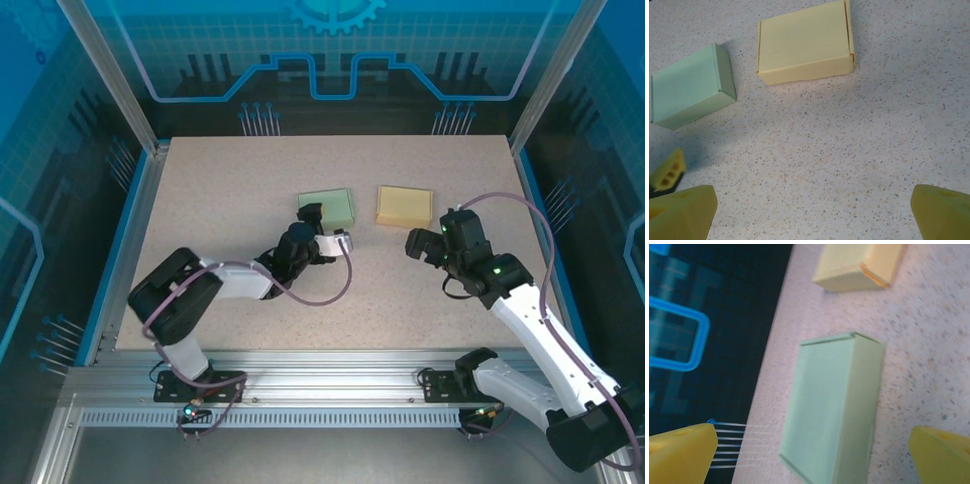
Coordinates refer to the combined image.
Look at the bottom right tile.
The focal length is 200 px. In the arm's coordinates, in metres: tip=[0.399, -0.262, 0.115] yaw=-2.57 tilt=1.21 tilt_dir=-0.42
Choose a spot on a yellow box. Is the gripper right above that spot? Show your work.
Yellow box: pixel (857, 266)
Going straight down, the gripper lands at: (926, 442)
Gap right in the picture ≈ -0.005 m
Gap up in the picture ≈ 0.160 m
Picture right, in the arm's axes = (cos(yaw), sin(yaw)) = (cos(-2.57), sin(-2.57)) = (-0.841, -0.541)
Picture up, in the arm's axes = (-sin(yaw), cos(yaw)) = (0.541, -0.841)
Move = gap right · picture right + gap up · picture up = -0.005 · (-0.841, -0.541) + 0.160 · (0.541, -0.841) = (0.091, -0.132) m
Target = tip + move = (0.399, -0.262) + (0.091, -0.132) = (0.490, -0.394) m
Distance to move = √(0.091² + (-0.132)²) = 0.160 m
Lined up (within 0.02 m)? 0.160 ≥ 0.02, so no
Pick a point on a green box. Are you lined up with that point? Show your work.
Green box: pixel (834, 414)
Going straight down, the gripper lands at: (926, 442)
Gap right in the picture ≈ -0.056 m
Gap up in the picture ≈ 0.024 m
Picture right, in the arm's axes = (cos(yaw), sin(yaw)) = (cos(-2.57), sin(-2.57)) = (-0.841, -0.541)
Picture up, in the arm's axes = (-sin(yaw), cos(yaw)) = (0.541, -0.841)
Move = gap right · picture right + gap up · picture up = -0.056 · (-0.841, -0.541) + 0.024 · (0.541, -0.841) = (0.060, 0.010) m
Target = tip + move = (0.399, -0.262) + (0.060, 0.010) = (0.459, -0.252) m
Distance to move = √(0.060² + 0.010²) = 0.061 m
Lined up (within 0.02 m)? 0.061 ≥ 0.02, so no
